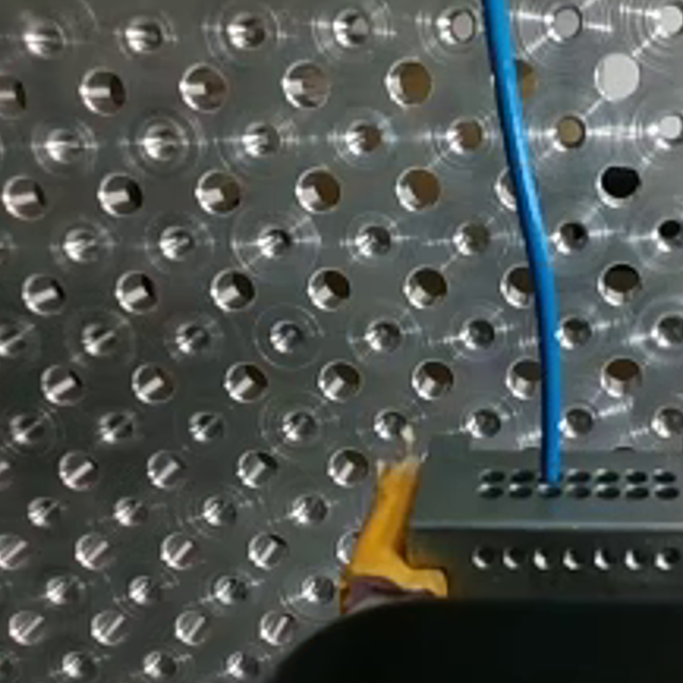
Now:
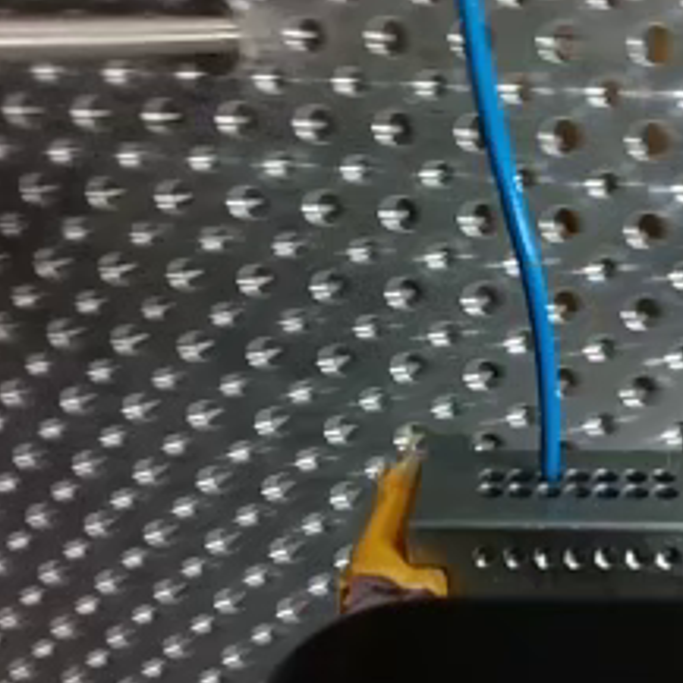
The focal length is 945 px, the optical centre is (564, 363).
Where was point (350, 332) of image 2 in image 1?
out of view
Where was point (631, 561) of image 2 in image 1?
moved
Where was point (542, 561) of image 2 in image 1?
moved
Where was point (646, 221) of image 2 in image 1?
[231, 282]
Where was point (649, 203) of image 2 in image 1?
[228, 261]
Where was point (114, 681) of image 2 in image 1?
out of view
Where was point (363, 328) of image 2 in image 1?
out of view
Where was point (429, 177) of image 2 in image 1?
out of view
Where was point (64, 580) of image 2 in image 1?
out of view
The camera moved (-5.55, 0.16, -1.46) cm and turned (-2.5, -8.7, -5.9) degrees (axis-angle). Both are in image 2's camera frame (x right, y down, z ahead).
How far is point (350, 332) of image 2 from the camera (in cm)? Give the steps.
Same point in image 1: out of view, so can't triangulate
Depth ≈ 24.4 cm
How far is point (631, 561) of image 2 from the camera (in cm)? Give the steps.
Same point in image 1: it moved, so can't triangulate
Depth ≈ 11.5 cm
